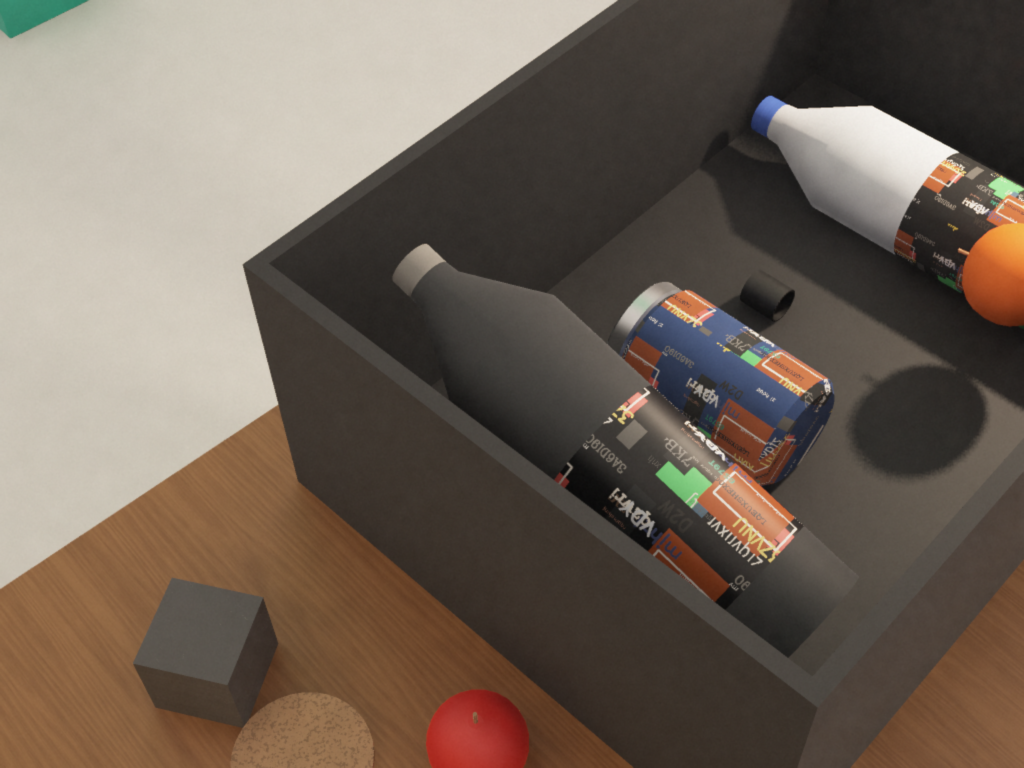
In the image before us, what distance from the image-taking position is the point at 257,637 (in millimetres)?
849

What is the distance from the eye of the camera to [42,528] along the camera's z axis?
1.984 metres

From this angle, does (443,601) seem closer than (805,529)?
No

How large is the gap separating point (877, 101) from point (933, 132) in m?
0.056

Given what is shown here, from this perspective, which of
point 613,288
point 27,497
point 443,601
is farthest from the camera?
point 27,497

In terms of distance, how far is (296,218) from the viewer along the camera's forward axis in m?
2.355

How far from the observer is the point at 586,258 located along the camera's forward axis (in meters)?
1.088

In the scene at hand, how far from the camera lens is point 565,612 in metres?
0.766

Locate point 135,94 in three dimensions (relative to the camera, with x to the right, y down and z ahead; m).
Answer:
(-0.691, -0.531, 2.563)

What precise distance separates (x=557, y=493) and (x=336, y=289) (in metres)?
0.239

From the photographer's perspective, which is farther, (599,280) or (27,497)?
(27,497)

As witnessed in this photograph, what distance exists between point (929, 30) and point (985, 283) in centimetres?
27.7

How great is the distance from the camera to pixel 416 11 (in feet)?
8.841

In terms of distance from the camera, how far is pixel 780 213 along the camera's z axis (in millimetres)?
1116

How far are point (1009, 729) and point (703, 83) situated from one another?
20.44 inches

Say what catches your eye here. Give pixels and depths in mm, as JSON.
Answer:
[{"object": "bottle", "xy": [892, 183], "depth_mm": 1026}, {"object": "cube", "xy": [207, 652], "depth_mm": 824}]

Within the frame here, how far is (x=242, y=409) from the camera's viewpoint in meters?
2.108

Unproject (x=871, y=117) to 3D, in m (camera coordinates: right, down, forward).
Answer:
(0.271, -0.201, 1.053)
